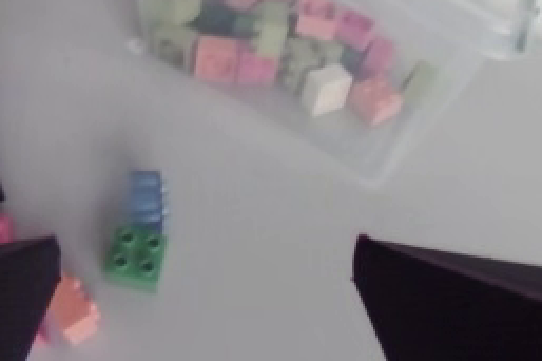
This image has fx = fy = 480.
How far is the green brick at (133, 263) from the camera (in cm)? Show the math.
True size ~ 3.6 cm
Endpoints: (128, 286), (142, 228)
Apparent size = sqrt((142 - 128)**2 + (286 - 228)**2) = 60 px
Distance from the camera = focal length * true size / apparent size = 480 * 3.6 / 60 = 28.8 cm
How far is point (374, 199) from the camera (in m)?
0.338
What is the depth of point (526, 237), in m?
0.322
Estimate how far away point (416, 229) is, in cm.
32.4
